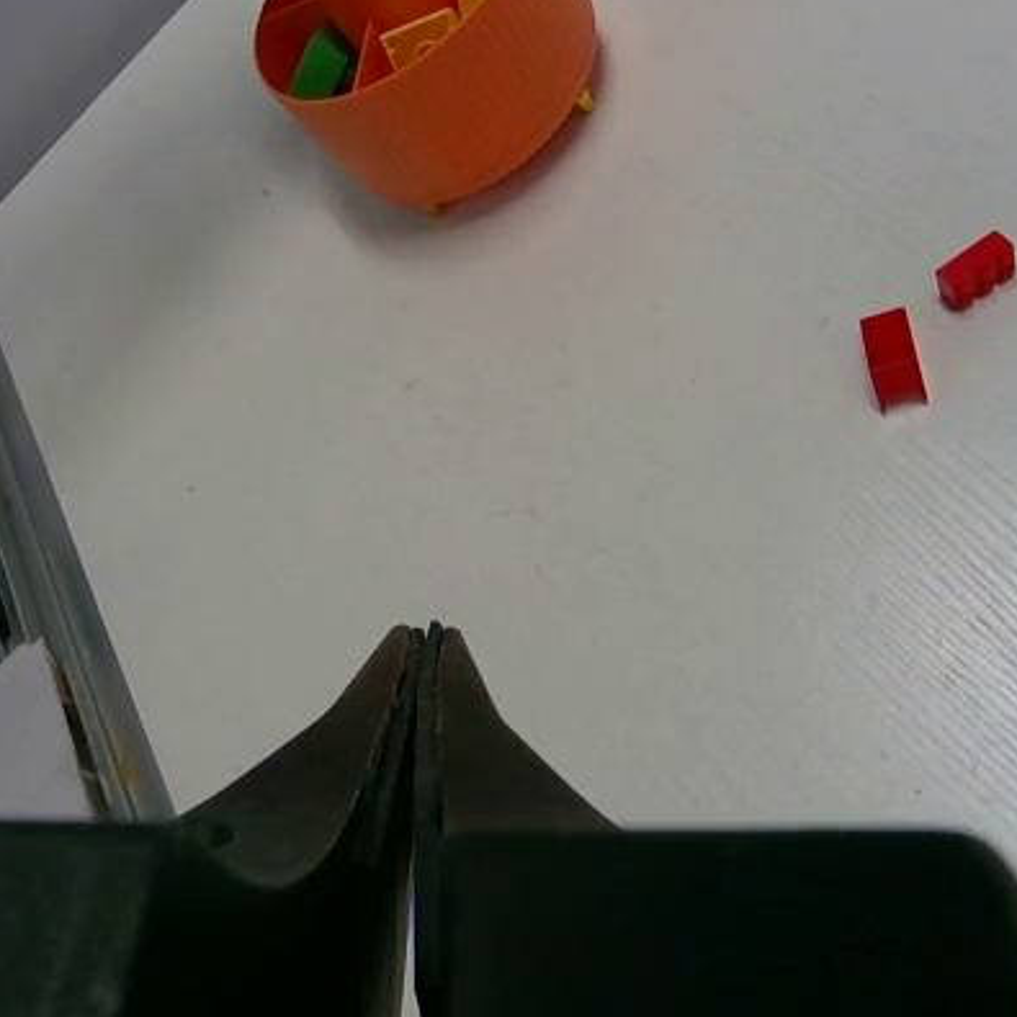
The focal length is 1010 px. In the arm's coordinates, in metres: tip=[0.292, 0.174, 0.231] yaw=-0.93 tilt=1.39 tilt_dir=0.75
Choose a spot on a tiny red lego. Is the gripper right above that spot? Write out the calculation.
Tiny red lego: pixel (987, 263)
Where the gripper would land: (774, 868)
Gap right in the picture ≈ 0.102 m
Gap up in the picture ≈ 0.190 m
Picture right, in the arm's axes = (cos(yaw), sin(yaw)) = (cos(-0.93), sin(-0.93)) = (0.598, -0.802)
Picture up, in the arm's axes = (-sin(yaw), cos(yaw)) = (0.802, 0.598)
Move = gap right * picture right + gap up * picture up = 0.102 * (0.598, -0.802) + 0.190 * (0.802, 0.598) = (0.213, 0.032) m
Goal = tip + move = (0.292, 0.174) + (0.213, 0.032) = (0.505, 0.206) m
Distance to move = sqrt(0.213^2 + 0.032^2) = 0.215 m
Lined up (within 0.02 m)? 0.215 >= 0.02, so no
